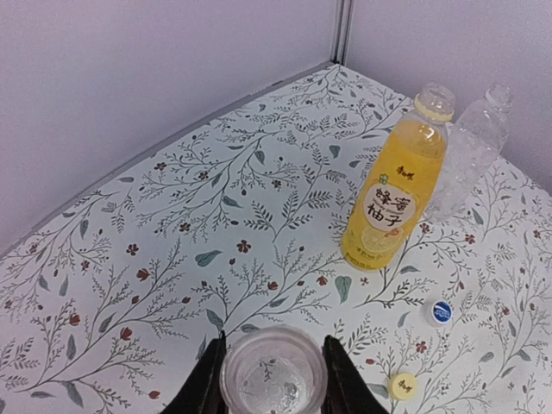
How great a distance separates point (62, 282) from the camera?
0.995 feet

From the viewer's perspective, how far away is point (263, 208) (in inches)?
15.02

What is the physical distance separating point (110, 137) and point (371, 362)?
18.25 inches

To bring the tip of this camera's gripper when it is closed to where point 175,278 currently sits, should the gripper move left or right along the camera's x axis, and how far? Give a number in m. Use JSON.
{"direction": "left", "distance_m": 0.112}

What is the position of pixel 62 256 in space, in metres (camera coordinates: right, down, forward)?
(-0.287, 0.073, 0.326)

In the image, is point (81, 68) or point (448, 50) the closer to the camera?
point (81, 68)

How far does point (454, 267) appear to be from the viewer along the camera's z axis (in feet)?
1.067

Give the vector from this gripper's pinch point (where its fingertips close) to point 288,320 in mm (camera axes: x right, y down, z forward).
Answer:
(16, 71, 198)

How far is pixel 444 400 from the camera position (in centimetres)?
22.6

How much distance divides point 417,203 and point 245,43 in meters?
0.426

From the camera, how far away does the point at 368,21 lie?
0.584 meters

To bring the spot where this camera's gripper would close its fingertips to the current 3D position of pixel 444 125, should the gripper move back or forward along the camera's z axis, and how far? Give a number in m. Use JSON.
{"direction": "forward", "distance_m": 0.100}

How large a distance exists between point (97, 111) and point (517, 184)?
723 mm

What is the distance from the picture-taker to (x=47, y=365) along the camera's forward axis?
23.6 centimetres

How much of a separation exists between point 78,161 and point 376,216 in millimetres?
417

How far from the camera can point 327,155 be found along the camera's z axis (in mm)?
446

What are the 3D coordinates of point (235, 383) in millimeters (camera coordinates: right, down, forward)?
(-12, 54, 77)

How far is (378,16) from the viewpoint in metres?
0.559

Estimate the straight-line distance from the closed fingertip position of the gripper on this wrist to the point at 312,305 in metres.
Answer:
0.220

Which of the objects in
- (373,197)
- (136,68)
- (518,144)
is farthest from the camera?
(518,144)

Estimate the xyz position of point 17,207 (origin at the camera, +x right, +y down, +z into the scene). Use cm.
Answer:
(-38.5, 0.6, 32.8)

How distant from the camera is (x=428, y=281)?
31.6 centimetres

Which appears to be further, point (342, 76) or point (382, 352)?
point (342, 76)

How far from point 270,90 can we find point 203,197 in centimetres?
30.6

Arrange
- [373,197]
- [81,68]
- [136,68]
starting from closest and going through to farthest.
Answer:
[373,197] < [81,68] < [136,68]

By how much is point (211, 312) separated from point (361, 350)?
0.536 ft

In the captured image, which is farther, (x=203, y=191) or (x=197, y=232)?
(x=203, y=191)
